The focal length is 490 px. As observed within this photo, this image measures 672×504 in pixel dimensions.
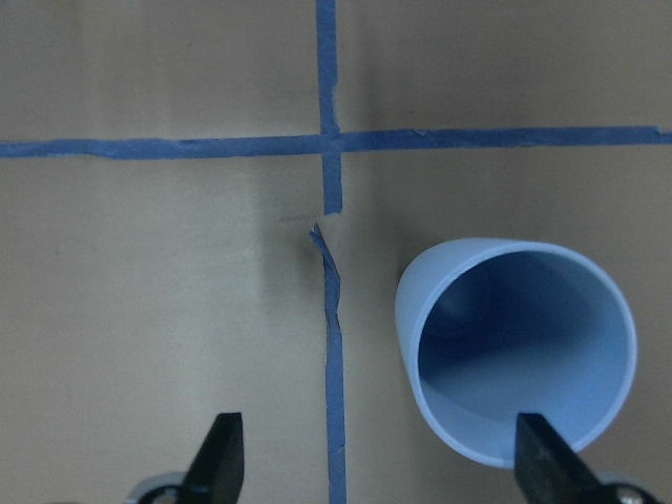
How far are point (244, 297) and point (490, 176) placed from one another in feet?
0.469

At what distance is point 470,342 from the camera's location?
0.819ft

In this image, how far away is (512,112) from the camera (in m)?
0.248

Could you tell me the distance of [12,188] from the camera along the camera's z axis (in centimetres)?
24.0

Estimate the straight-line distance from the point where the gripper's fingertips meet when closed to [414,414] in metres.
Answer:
0.116

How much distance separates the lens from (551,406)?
18.2cm

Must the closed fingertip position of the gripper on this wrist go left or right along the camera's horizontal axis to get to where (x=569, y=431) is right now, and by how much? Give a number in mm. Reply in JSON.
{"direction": "right", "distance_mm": 68}

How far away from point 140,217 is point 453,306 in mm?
168

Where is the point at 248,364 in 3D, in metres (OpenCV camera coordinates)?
(-0.049, 0.061, 0.259)

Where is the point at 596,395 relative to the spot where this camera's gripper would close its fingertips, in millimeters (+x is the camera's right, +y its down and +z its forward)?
(79, -7, 12)

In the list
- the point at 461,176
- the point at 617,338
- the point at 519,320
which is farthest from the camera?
the point at 461,176

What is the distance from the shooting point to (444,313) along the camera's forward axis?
25.8 centimetres

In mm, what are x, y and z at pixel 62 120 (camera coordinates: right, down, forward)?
(-136, -64, 236)

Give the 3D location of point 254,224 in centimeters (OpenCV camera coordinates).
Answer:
(-4.4, -1.4, 24.9)

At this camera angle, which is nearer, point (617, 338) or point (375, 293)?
point (617, 338)

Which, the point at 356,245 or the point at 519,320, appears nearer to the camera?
the point at 519,320

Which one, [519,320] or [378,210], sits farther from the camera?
[378,210]

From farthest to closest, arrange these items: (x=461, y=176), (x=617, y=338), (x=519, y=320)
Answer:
(x=461, y=176) → (x=519, y=320) → (x=617, y=338)

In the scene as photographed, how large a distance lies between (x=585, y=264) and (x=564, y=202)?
0.298ft

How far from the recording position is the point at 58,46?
0.232 m

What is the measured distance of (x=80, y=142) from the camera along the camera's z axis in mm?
238

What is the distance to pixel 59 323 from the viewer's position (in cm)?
25.1

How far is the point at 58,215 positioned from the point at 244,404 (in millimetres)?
136

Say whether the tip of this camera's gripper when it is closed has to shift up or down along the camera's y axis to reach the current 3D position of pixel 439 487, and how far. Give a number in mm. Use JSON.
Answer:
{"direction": "down", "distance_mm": 76}

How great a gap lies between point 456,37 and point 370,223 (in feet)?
0.333

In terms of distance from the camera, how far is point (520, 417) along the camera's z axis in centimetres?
14.4

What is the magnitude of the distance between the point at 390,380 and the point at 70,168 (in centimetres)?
19.7
